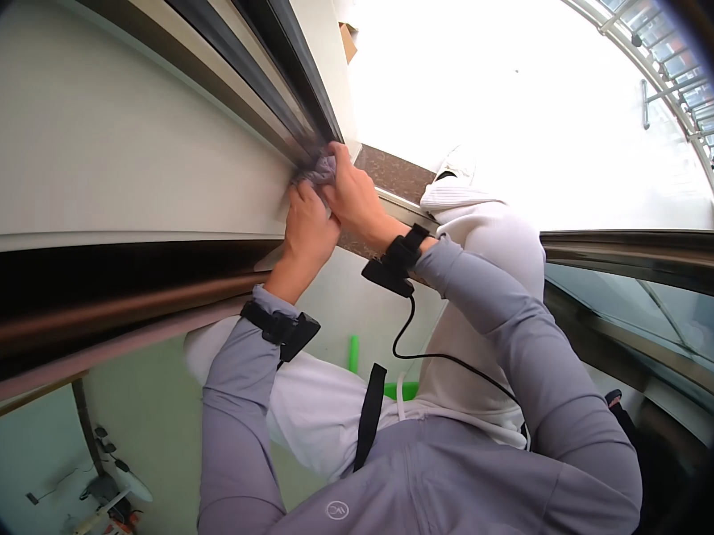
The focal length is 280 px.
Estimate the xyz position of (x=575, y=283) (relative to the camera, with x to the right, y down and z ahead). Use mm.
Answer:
(698, 49, 665)

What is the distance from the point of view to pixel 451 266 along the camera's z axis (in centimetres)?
28.5

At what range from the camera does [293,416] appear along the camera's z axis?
33.7 cm

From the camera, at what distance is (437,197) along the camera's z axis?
0.557m

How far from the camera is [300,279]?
0.320 m

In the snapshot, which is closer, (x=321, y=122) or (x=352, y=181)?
(x=321, y=122)

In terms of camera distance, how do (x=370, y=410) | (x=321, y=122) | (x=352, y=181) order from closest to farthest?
(x=321, y=122) < (x=352, y=181) < (x=370, y=410)

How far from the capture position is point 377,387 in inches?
18.05

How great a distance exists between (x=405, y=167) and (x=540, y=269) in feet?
1.659

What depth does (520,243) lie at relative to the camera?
29.8cm

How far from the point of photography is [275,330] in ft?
1.000

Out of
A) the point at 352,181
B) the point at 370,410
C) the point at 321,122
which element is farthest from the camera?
the point at 370,410

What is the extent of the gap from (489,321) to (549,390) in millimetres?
109

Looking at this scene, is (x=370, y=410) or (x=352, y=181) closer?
(x=352, y=181)

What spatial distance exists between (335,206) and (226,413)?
0.280 m

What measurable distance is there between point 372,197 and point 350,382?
0.303 m

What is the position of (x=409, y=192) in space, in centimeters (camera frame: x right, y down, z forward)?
(14.4, -20.4, 72.1)

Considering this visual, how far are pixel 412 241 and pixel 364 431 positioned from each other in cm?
29.4

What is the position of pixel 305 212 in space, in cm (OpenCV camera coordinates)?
(-6.3, -6.7, 32.9)

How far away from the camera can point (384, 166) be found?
2.360ft

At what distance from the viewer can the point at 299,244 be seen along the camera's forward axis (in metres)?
0.326

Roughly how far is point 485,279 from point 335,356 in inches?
23.18
